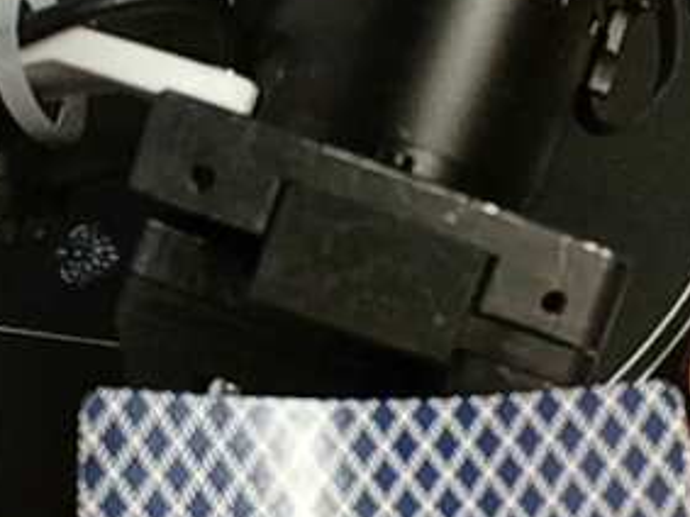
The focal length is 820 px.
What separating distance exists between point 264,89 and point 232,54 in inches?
0.58

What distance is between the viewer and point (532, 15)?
116 millimetres

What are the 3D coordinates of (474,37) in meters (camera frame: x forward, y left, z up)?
(0.115, -0.019, 0.032)

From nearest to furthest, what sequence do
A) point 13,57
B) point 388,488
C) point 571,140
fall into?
point 388,488
point 13,57
point 571,140

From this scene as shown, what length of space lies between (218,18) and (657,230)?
0.132m

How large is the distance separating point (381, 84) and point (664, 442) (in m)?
0.066

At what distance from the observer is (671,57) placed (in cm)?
23.0

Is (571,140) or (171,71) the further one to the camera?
(571,140)

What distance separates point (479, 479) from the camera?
2.85 inches

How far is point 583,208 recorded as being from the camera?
0.211 metres

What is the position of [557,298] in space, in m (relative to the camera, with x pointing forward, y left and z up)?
(0.100, -0.026, -0.005)

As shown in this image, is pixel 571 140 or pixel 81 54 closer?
pixel 81 54

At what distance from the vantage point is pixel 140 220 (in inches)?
8.68

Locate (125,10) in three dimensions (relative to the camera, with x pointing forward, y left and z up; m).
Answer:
(0.122, 0.035, 0.039)

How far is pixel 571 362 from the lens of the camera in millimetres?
102

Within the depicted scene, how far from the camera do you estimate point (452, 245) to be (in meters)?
0.097

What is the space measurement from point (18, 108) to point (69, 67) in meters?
0.013

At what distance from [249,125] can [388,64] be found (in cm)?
2.9

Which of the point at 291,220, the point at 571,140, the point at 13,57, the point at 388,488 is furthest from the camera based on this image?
the point at 571,140

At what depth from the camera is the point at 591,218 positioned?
0.210 meters

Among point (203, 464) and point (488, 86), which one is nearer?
point (203, 464)

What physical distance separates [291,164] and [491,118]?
1.43 inches

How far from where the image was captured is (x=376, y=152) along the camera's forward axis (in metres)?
0.116
